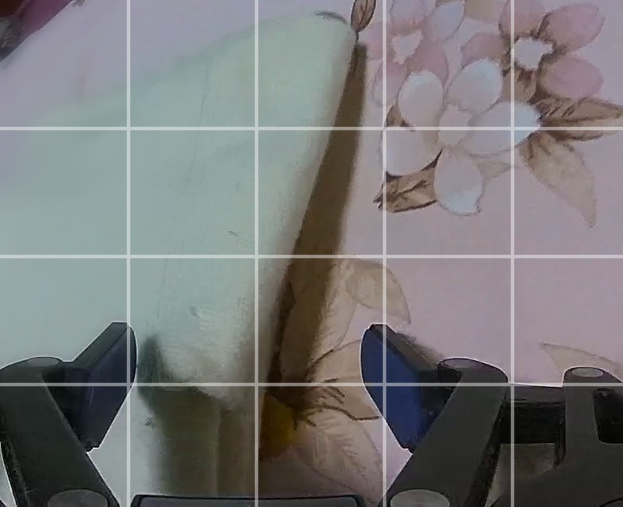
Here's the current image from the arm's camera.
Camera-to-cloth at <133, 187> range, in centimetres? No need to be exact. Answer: Estimated at 18 cm.
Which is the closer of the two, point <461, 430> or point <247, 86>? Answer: Point <461, 430> sits closer.
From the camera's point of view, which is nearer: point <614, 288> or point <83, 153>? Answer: The closer one is point <614, 288>.
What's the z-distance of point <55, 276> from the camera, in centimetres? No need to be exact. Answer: About 18 cm.
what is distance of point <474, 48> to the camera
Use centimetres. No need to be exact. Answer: Somewhere near 19 cm.
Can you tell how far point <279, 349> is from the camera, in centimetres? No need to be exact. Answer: About 19 cm.
